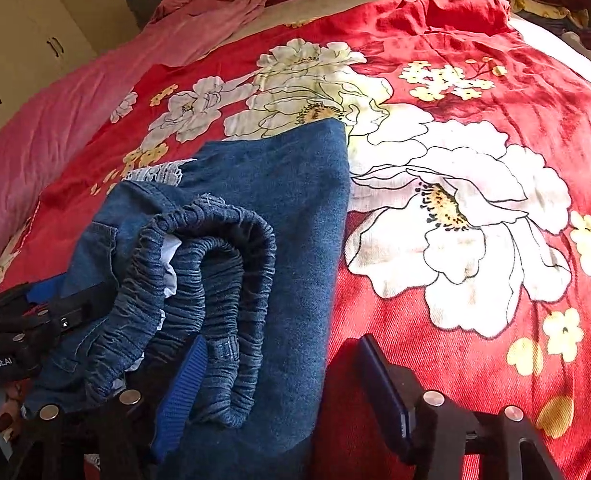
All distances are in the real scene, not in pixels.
- Distance, the spot at column 122, row 91 to the spot at column 134, row 178? Tell me briefly.
- Somewhere around 55.4 centimeters.
- Distance, the spot at column 117, row 363 to the spot at column 106, row 45? Tell me briefly.
- Somewhere around 310.3 centimeters.
- Distance, the spot at column 431, row 266 to the spot at column 116, row 321? Tell me briefly.
- Somewhere around 13.7 centimeters.
- Can you tell how far the spot at column 116, row 321 is from the camera? Answer in a sentence.
- The depth is 10.1 centimeters.
